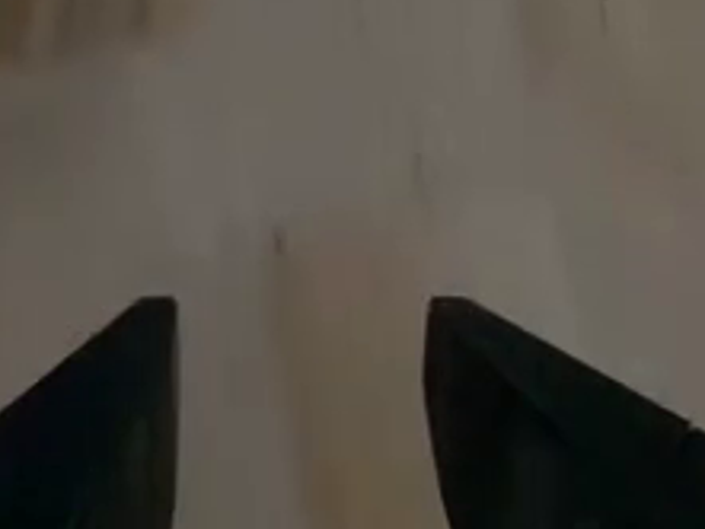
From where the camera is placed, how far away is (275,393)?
0.162m

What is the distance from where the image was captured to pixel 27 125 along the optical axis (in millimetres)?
160

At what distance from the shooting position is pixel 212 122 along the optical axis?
16.3 centimetres

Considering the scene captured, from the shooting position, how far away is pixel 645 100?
17.1cm

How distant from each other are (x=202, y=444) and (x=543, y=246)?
6.1 centimetres

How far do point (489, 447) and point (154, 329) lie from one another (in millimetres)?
32

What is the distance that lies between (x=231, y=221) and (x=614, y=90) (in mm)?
65

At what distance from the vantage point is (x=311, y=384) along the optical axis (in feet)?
0.532

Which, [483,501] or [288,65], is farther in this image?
[288,65]

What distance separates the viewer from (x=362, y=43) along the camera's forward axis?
16.6 centimetres

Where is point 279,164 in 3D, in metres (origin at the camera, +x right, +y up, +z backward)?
(-0.012, 0.016, -0.164)

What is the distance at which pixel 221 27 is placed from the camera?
0.538 ft

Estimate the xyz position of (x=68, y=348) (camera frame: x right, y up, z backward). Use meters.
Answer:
(-0.044, -0.013, -0.158)

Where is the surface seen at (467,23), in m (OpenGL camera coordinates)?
(0.018, 0.039, -0.168)

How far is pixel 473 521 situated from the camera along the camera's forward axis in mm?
95

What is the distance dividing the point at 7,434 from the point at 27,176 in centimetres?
9.5

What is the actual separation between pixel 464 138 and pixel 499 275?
22 millimetres

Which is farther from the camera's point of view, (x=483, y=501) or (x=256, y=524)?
(x=256, y=524)

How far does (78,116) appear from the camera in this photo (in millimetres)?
161

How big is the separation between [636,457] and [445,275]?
9.2 cm

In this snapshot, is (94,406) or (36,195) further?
(36,195)
